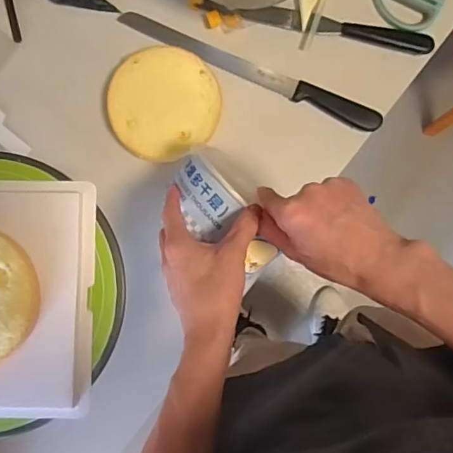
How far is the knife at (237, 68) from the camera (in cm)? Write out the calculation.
Opposite edges: (117, 17), (379, 125)
Actual size across the view ~ 37.5 cm
Size in the image = sqrt((379 - 117)**2 + (125 - 17)**2) = 283 px
Focal length ~ 500 px
Distance from the camera = focal length * actual size / size in the image = 500 * 37.5 / 283 = 66.3 cm
